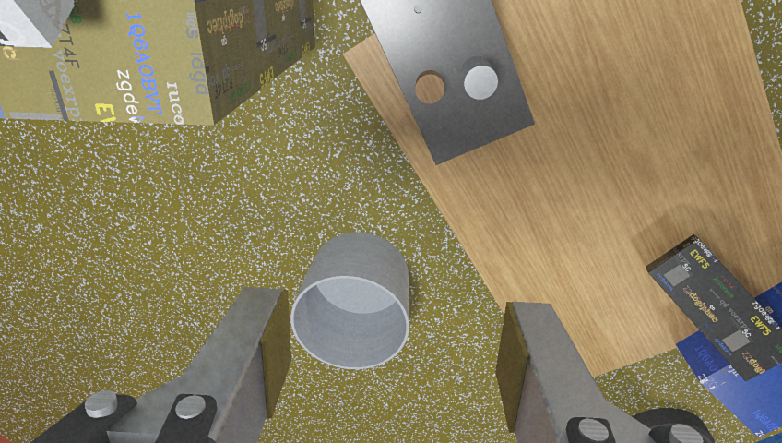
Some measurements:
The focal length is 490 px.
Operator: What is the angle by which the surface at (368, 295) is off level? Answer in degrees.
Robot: 0 degrees
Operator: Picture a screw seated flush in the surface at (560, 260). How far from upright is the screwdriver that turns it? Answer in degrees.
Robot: 0 degrees
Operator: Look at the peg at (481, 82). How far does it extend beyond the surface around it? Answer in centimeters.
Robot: 3.1 cm
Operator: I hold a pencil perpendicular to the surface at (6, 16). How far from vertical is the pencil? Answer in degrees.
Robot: 34 degrees
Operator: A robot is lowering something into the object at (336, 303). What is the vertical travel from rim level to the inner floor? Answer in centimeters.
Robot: 6.2 cm
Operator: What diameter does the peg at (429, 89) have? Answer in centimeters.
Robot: 1.7 cm
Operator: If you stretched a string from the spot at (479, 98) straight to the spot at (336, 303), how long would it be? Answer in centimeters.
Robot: 22.6 cm
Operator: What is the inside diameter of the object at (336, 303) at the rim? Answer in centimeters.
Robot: 8.2 cm
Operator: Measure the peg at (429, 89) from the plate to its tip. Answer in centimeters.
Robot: 1.3 cm
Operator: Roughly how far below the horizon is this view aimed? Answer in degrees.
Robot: 62 degrees
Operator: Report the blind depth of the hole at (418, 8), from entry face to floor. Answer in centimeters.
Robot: 0.6 cm
